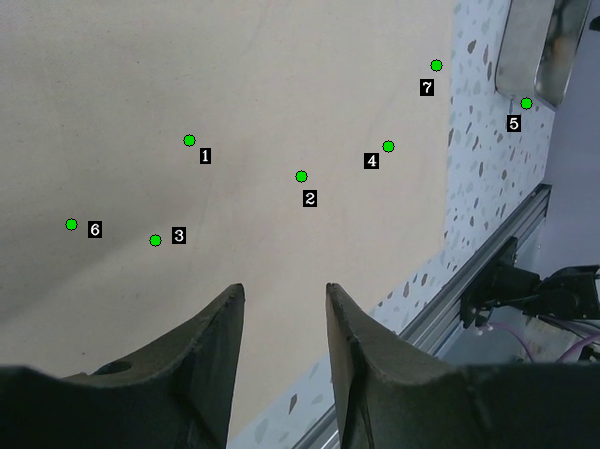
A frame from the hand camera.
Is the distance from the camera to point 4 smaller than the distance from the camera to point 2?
No

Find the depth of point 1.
0.180 metres

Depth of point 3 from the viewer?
0.181 metres

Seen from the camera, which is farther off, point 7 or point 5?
Point 5

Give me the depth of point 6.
0.152 metres

